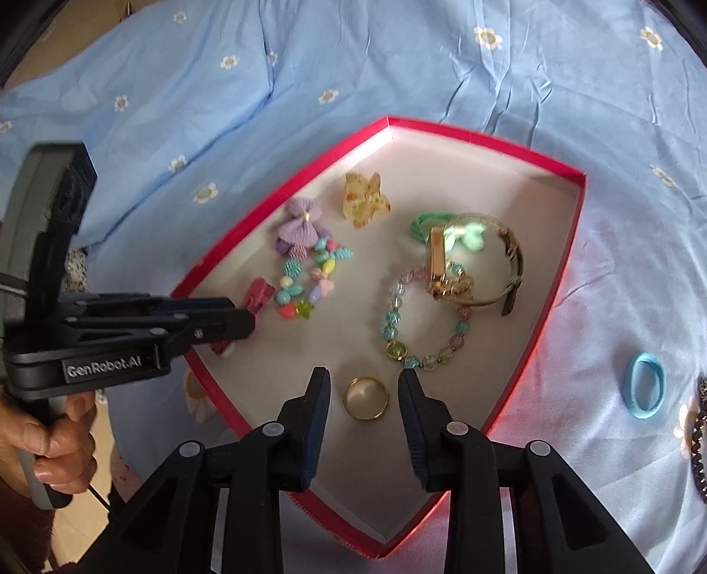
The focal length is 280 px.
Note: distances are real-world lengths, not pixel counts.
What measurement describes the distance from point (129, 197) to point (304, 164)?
0.44 m

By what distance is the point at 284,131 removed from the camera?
17.10 inches

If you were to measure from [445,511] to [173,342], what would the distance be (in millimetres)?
142

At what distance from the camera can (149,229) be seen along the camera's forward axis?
14.89 inches

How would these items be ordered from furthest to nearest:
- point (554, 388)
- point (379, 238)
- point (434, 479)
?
point (379, 238), point (554, 388), point (434, 479)

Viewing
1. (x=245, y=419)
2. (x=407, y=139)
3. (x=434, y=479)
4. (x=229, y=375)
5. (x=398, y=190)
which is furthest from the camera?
(x=407, y=139)

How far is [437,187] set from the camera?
220 millimetres

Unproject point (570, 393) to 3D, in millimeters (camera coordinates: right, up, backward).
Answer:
(108, -52, -104)

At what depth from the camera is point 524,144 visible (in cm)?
25.6

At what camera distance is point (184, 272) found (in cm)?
27.0

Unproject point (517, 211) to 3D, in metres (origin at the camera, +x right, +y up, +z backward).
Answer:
(0.125, 0.060, -0.186)

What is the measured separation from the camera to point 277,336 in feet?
0.56

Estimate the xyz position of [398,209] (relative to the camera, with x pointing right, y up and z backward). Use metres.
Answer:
(0.035, 0.061, -0.214)

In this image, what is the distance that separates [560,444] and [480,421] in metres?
0.04

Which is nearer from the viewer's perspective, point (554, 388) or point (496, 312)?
point (554, 388)

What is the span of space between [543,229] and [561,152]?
0.478ft

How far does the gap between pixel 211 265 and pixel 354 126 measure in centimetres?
29.8

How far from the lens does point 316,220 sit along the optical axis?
225 millimetres

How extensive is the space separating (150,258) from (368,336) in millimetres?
347

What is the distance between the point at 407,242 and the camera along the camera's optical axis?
0.630ft

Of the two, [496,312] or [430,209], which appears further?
[430,209]

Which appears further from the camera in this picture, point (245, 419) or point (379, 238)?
point (379, 238)

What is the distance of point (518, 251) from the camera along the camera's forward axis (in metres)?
0.15
